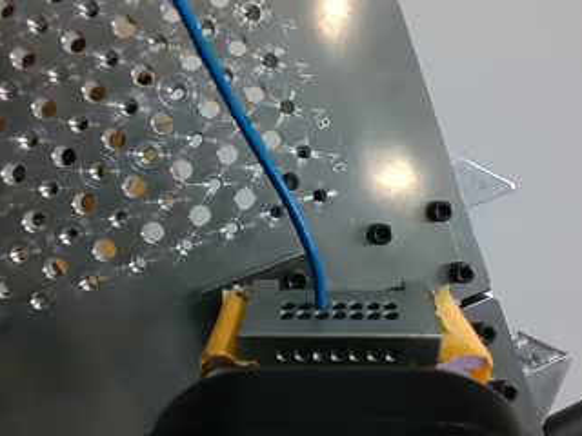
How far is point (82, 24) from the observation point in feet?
0.733

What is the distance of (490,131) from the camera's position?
26.8 cm

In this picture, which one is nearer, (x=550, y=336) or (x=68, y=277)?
(x=68, y=277)

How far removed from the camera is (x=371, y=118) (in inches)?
9.36

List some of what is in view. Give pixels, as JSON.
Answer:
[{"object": "single dark connector", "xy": [341, 327]}]

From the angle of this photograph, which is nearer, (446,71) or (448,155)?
(448,155)

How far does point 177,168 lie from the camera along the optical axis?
22.9cm

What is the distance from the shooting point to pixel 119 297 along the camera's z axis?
229mm

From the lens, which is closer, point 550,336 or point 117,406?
point 117,406

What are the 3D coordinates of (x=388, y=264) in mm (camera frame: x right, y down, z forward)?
(43, 21, 241)

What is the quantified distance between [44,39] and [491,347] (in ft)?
0.751

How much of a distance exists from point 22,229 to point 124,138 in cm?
5.3

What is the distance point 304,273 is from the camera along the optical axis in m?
0.229

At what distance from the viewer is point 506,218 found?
272 millimetres

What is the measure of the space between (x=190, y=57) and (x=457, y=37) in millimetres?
128

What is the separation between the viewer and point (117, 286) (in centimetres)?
22.8

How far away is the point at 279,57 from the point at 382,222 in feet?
0.273

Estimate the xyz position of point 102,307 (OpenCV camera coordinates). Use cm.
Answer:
(-7.6, 3.7, 22.8)
